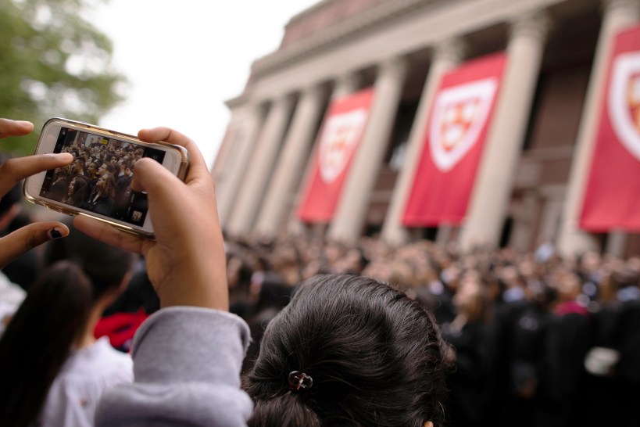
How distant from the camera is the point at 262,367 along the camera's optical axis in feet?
3.91

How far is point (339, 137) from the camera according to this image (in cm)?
1761

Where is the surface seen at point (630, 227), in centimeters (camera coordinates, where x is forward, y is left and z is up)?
(877, -580, -25)

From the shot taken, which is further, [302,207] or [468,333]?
[302,207]

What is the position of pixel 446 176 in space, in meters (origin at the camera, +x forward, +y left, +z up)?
(12.77, -3.45, 1.01)

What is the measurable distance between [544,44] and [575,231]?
8.69 m

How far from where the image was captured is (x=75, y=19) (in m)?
21.2

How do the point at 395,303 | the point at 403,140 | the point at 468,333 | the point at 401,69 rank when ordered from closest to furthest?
1. the point at 395,303
2. the point at 468,333
3. the point at 401,69
4. the point at 403,140

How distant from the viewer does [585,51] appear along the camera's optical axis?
1723cm

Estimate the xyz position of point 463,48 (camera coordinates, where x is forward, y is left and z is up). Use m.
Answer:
(17.93, -5.52, 6.35)

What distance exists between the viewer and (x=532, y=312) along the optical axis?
18.7 feet

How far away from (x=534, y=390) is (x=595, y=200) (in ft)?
18.2

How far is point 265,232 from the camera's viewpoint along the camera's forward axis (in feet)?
76.5

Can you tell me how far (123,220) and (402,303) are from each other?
0.71 metres

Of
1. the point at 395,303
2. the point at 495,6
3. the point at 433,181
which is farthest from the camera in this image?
the point at 495,6

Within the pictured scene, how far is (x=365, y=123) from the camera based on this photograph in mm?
16994

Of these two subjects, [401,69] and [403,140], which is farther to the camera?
[403,140]

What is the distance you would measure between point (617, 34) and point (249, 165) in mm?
23772

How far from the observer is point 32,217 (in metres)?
4.40

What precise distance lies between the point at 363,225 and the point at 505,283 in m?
16.8

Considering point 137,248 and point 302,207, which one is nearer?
point 137,248

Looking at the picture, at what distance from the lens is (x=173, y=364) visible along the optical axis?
695 mm

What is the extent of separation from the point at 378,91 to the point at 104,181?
67.3 ft
